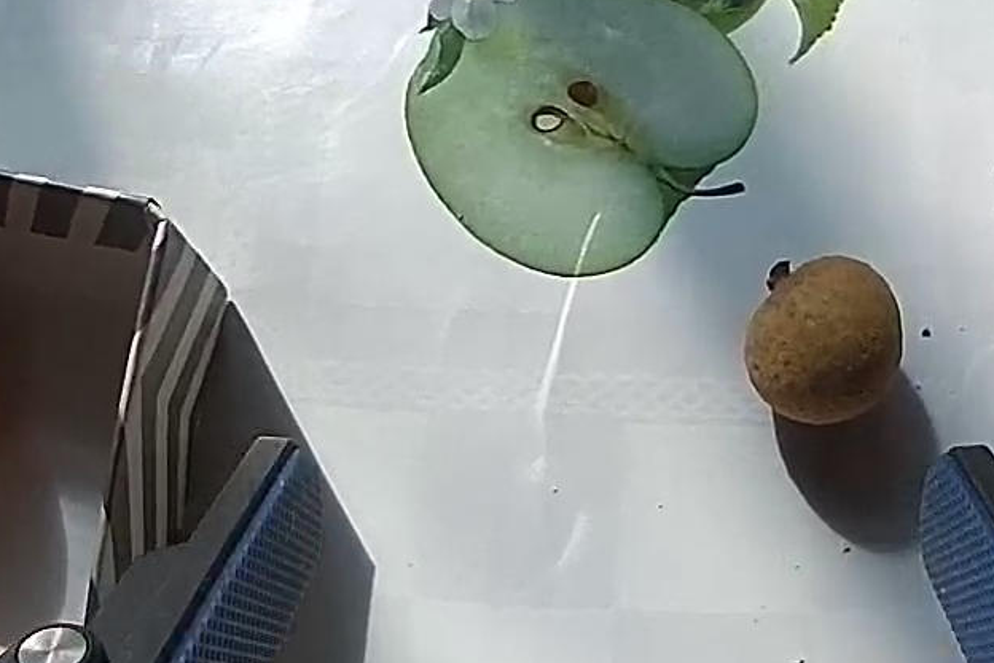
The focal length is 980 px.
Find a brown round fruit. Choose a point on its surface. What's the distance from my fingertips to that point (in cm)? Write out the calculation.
Where the fingertips would meet: at (617, 475), depth ≈ 13.1 cm
Brown round fruit: at (830, 332), depth ≈ 13.5 cm
Forward = object depth - fingertip depth = 13.5 - 13.1 = 0.4 cm
Right of the fingertips ≈ 3.0 cm
Down from the fingertips ≈ -1.9 cm
Distance = √(forward² + right² + down²) = √(0.4² + 3.0² + (-1.9)²) = 3.6 cm
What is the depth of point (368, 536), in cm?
14.3
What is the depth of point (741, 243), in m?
0.161
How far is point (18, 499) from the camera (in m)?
0.138
